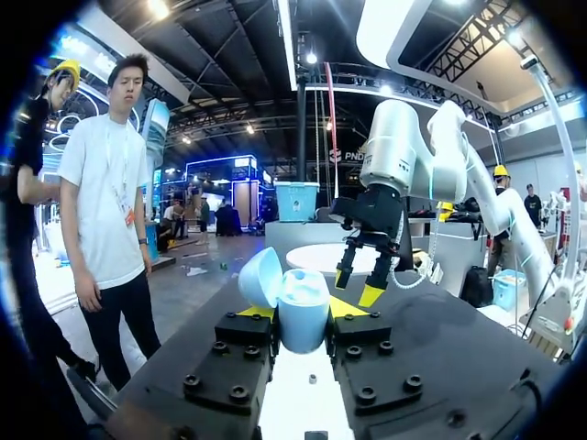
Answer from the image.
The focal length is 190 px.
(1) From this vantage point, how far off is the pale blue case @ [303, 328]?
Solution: 8.6 centimeters
